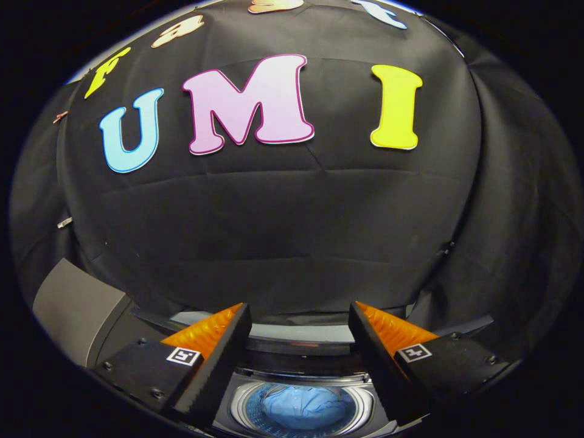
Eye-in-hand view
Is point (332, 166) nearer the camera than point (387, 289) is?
yes
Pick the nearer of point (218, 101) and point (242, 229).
point (218, 101)
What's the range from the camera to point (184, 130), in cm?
46.6 cm
